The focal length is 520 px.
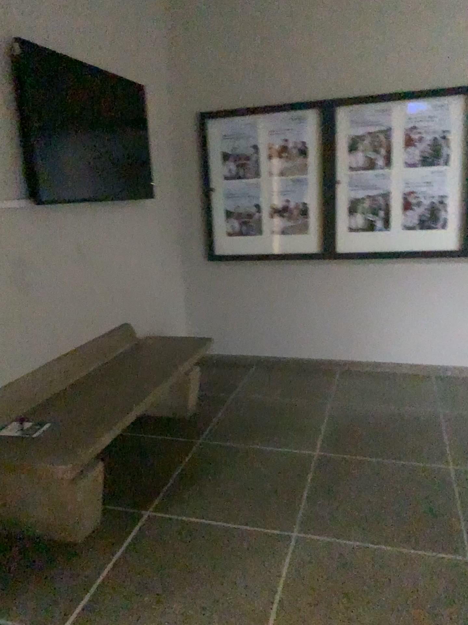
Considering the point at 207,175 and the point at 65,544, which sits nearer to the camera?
the point at 65,544

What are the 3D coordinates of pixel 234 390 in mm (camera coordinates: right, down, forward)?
(8, 613, 3744)

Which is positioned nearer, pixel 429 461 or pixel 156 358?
pixel 429 461

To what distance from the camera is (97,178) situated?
2.90 meters

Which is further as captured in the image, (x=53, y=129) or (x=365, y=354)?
(x=365, y=354)

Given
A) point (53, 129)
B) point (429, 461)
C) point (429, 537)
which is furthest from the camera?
point (429, 461)

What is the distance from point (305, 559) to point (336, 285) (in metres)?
2.34

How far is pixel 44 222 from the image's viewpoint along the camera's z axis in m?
2.60

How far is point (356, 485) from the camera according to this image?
8.22 feet

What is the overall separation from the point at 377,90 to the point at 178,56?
1506mm

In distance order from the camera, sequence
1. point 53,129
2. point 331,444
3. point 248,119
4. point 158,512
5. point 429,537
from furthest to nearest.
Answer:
point 248,119
point 331,444
point 53,129
point 158,512
point 429,537

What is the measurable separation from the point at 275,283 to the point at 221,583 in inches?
100

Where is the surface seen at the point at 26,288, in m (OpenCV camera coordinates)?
(-0.99, -0.08, 2.49)

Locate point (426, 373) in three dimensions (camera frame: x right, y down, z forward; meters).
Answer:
(1.45, 0.51, 3.88)

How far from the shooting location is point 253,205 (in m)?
4.04

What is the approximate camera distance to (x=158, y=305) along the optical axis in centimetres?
390

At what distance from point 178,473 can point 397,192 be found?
2438mm

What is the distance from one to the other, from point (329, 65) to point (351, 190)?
88cm

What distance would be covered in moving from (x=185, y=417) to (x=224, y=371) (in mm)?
883

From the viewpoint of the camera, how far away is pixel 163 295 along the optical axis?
3.96 meters

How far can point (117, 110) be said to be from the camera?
307 cm

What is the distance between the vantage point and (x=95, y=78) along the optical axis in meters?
2.85

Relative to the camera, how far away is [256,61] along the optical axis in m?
3.79
